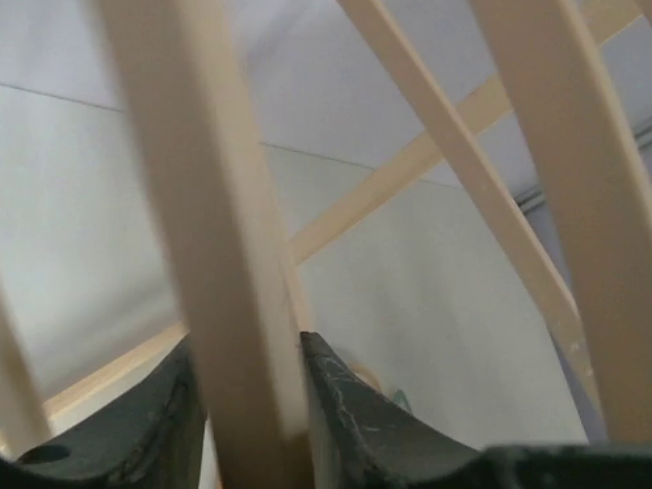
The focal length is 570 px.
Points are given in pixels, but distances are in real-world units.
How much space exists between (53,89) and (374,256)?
0.442m

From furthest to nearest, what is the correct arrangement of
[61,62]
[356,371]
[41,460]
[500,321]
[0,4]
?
1. [500,321]
2. [356,371]
3. [61,62]
4. [0,4]
5. [41,460]

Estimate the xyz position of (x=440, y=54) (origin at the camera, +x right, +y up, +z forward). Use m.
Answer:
(0.125, 0.213, 0.664)

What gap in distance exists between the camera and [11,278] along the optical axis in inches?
18.27

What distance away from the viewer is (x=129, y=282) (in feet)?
1.750

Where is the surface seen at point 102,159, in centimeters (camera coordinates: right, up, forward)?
(-23.6, 9.1, 57.8)

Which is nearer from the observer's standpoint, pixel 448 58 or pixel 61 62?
pixel 61 62

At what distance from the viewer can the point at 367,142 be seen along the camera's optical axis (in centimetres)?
79.6

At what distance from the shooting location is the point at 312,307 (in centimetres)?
66.5

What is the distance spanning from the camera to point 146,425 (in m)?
0.081

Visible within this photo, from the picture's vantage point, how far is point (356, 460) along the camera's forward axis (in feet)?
0.219

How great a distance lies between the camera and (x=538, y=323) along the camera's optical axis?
0.945 m

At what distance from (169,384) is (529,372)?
0.853 metres

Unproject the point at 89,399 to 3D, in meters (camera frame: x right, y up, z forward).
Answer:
(-0.199, -0.131, 0.450)

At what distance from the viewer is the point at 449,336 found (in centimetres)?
79.3

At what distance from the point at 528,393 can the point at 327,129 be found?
1.564ft

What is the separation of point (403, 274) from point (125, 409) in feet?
2.357

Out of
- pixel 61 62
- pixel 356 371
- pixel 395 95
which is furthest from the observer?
pixel 395 95

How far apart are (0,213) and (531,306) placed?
2.613 feet

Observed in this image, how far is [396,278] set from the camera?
0.780m

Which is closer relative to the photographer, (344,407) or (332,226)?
(344,407)

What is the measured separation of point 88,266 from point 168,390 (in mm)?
462

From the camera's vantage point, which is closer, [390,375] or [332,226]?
[332,226]
